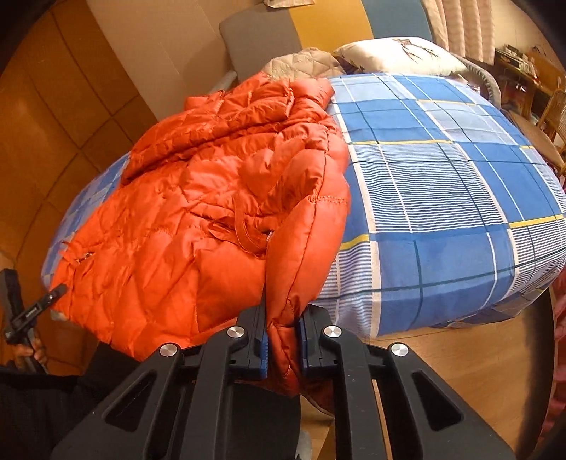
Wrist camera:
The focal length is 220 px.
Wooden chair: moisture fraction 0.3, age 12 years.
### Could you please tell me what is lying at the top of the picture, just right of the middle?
It is a white pillow with a printed design on it.

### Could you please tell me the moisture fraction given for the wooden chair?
0.3

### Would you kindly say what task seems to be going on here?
Handling or folding clothing on a bed

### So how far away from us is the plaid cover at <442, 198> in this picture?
Around 7.6 inches.

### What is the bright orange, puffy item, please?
A padded jacket

